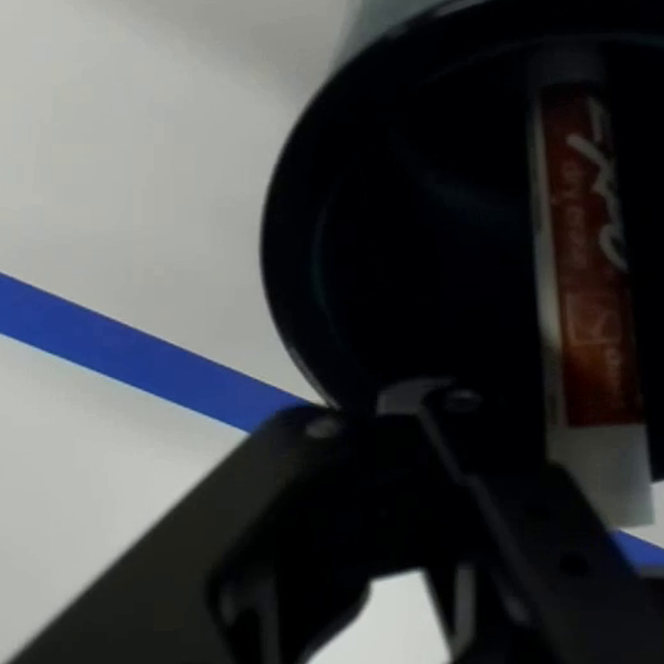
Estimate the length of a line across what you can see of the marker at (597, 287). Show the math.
Real span ≈ 1.7 cm
Endpoints: (537, 293), (631, 284)
Apparent span = √((631 - 537)² + (293 - 284)²) = 94 px
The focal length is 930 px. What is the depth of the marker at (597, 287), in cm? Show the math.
Distance from the camera = focal length × real span / apparent span = 930 × 1.7 / 94 = 16.8 cm
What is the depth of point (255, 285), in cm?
27.4
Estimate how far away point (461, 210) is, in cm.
21.8
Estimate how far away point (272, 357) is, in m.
0.29
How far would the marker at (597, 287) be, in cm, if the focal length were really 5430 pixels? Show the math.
Distance from the camera = focal length × real span / apparent span = 5430 × 1.7 / 94 = 98.2 cm
